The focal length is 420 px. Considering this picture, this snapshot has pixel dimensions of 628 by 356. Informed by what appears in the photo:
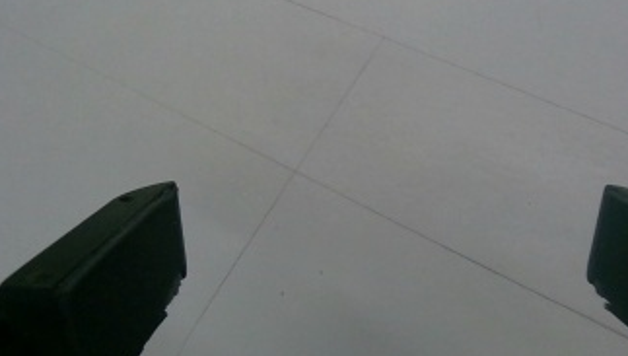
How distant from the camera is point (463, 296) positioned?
0.572 ft

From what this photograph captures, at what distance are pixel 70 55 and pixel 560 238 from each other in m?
0.275

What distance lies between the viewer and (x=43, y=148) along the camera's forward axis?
0.226m

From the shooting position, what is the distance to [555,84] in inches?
8.30

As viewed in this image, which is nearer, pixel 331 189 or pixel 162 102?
pixel 331 189

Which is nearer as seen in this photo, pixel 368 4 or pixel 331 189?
pixel 331 189

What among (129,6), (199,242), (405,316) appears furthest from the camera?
(129,6)

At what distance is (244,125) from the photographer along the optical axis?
8.64 inches

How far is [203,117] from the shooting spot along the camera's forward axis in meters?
0.224

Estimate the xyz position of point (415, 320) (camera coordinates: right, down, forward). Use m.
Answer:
(0.042, 0.059, 0.173)

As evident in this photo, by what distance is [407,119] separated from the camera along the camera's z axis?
21.1 centimetres

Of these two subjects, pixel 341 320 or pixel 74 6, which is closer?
pixel 341 320

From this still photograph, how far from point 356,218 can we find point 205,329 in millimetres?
80

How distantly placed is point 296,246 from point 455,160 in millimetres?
86

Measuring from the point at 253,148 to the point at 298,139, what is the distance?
0.074 ft

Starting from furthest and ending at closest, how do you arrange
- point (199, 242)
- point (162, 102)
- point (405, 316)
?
1. point (162, 102)
2. point (199, 242)
3. point (405, 316)

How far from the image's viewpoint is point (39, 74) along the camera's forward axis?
0.247m

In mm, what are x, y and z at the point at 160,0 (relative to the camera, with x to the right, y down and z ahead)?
(-92, -107, 261)

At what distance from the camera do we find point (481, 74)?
0.714 ft

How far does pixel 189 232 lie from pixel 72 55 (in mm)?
134

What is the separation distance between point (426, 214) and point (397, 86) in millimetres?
72

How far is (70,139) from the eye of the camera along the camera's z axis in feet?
0.744

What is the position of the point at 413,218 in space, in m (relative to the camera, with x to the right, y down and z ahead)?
(0.046, 0.019, 0.190)
